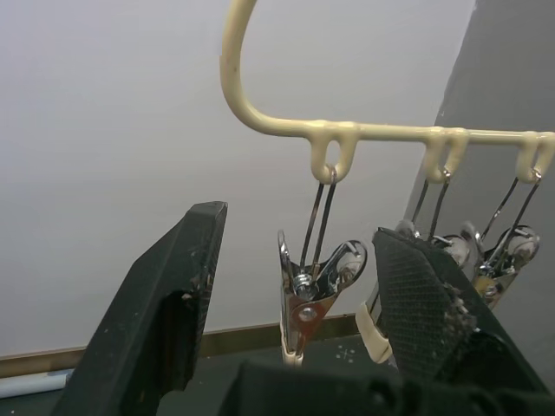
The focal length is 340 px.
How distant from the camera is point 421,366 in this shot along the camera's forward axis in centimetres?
7.3

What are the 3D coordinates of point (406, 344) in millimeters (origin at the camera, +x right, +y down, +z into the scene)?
(30, 33, 80)

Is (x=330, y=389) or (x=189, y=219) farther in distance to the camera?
(x=189, y=219)

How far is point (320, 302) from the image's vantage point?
15.9 centimetres

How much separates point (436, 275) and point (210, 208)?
5.8 cm

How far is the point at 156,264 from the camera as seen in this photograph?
71mm

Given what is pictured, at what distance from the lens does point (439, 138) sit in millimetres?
173

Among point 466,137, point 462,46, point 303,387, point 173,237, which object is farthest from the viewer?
point 462,46

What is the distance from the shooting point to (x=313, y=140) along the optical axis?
0.146 metres

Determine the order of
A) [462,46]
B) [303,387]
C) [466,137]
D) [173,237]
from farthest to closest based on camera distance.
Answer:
[462,46] > [466,137] > [173,237] > [303,387]

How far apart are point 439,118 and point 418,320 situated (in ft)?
3.089

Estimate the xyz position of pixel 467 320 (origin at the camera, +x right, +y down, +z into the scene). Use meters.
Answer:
(0.036, 0.022, 0.064)

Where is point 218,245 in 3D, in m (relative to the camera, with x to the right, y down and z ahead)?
(-0.015, 0.010, 0.084)

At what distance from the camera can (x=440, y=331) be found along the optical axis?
0.226 ft

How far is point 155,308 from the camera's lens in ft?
0.200

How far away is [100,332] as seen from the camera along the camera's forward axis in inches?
2.38

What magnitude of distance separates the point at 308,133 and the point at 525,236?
0.516 feet

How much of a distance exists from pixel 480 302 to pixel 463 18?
990 mm

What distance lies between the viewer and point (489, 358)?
6.2 cm

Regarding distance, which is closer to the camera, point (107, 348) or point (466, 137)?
point (107, 348)

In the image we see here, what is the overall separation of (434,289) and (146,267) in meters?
0.062

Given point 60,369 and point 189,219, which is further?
point 60,369

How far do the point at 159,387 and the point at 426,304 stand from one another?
0.059m
